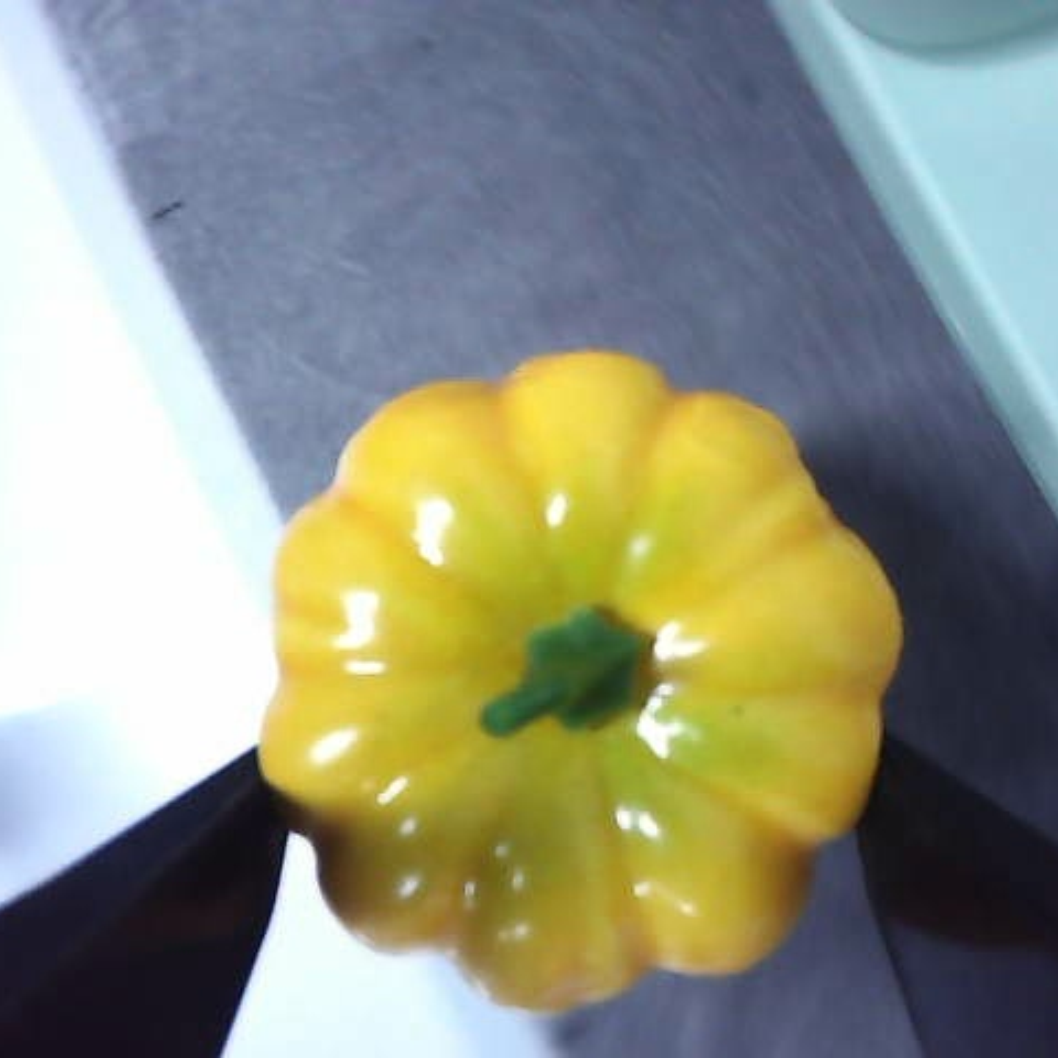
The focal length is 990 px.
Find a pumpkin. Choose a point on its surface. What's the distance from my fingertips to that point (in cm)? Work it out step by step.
Where the fingertips would meet: at (576, 764), depth ≈ 12.3 cm
Pumpkin: at (578, 673), depth ≈ 10.3 cm
Forward = object depth − fingertip depth = 10.3 − 12.3 = -2.0 cm
Right of the fingertips ≈ 0.0 cm
Down from the fingertips ≈ -1.4 cm
Straight-line distance = √(forward² + right² + down²) = √((-2.0)² + 0.0² + (-1.4)²) = 2.4 cm
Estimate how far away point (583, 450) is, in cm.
10.6
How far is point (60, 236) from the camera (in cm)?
25.4
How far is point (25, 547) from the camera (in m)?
0.25
